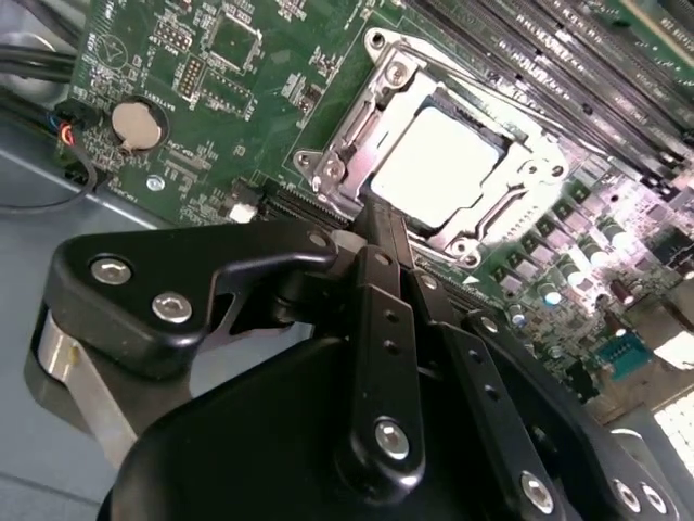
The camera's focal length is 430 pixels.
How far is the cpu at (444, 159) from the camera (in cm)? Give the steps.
Physical size ≈ 4.3 cm
Opposite edges: (407, 212), (468, 127)
Size in the image = √((468 − 407)² + (212 − 127)²) = 105 px
Distance = focal length × physical size ÷ size in the image = 430 × 4.3 ÷ 105 = 17.6 cm
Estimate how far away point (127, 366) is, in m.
0.069
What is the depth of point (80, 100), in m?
0.177
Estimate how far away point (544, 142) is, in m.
0.177
